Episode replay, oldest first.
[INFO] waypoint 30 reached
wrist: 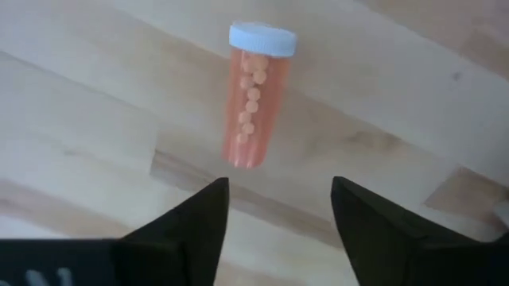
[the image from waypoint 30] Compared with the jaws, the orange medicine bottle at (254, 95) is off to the left.
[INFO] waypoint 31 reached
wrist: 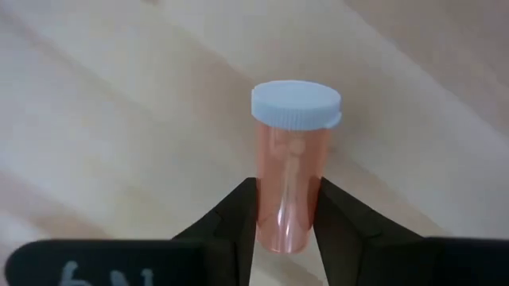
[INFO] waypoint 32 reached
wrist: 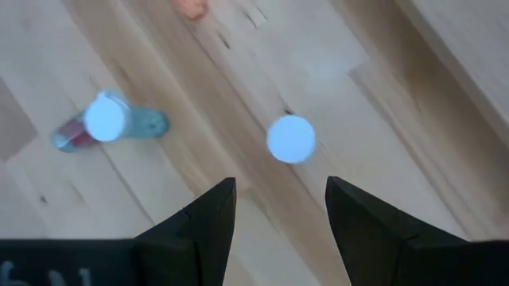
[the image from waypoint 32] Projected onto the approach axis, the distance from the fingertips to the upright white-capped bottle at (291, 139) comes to 3.4 centimetres.
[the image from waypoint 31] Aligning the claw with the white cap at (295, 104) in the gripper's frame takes 0.1 centimetres to the right and 4.1 centimetres up.
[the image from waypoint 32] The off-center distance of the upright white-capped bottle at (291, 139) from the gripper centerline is 0.7 centimetres to the right.
